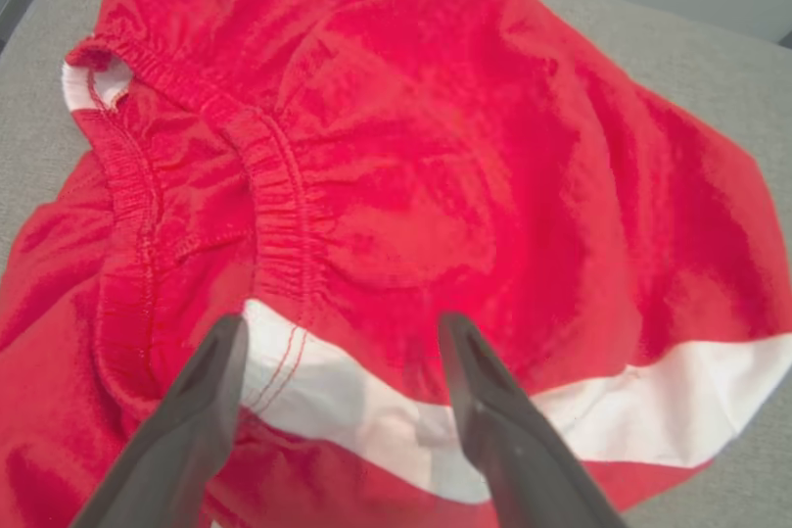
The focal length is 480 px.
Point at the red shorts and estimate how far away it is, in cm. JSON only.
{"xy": [414, 115], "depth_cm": 16.5}
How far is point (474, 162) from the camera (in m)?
0.165
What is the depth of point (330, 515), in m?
0.128
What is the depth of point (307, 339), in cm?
13.1
